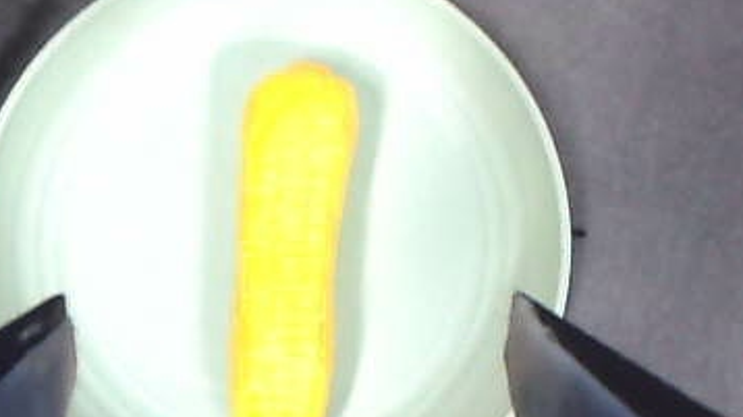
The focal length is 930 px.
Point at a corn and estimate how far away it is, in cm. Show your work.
Position in the image: (301, 119)
Edge pixels: (238, 269), (333, 279)
Span in the image = sqrt((333 - 238)**2 + (279 - 269)**2) = 96 px
Real span ~ 3.1 cm
Depth = focal length * real span / span in the image = 930 * 3.1 / 96 = 30.0 cm
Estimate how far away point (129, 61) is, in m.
0.34
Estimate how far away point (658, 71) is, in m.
0.35
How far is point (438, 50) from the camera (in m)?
0.34
